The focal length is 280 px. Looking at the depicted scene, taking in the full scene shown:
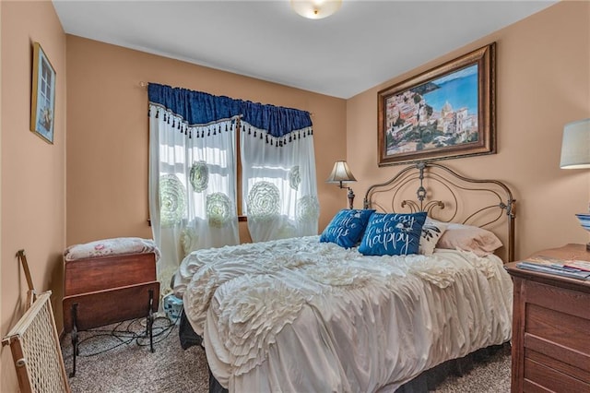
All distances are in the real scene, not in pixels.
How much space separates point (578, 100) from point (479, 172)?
2.57 ft

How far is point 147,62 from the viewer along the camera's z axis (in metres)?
2.72

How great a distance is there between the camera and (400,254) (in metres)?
2.08

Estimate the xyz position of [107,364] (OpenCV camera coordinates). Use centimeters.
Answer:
(-125, 112, 190)

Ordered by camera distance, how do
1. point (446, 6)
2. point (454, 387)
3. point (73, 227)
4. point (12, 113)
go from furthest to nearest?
point (73, 227)
point (446, 6)
point (454, 387)
point (12, 113)

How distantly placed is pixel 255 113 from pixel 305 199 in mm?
1191

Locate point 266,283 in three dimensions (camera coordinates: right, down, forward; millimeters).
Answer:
(-145, 450, 1470)

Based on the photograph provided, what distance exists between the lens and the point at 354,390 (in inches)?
48.9

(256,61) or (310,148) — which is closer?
(256,61)

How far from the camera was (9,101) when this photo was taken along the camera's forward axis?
1.28m

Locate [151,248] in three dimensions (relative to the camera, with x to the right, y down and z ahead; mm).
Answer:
(-1107, 402, 2195)

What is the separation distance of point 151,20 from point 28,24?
2.89 feet

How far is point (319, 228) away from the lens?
149 inches

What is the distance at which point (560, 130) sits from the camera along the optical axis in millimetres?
2004

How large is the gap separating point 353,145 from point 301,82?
1.09 m

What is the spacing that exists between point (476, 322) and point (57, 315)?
3.11m

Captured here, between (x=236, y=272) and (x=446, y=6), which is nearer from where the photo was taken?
(x=236, y=272)

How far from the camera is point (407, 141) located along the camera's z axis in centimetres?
308

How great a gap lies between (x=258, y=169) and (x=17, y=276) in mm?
2237

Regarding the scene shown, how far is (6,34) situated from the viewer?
4.08 ft

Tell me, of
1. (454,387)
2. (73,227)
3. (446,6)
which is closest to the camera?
(454,387)

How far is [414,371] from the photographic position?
1.43 metres

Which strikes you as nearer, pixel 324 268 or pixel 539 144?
pixel 324 268
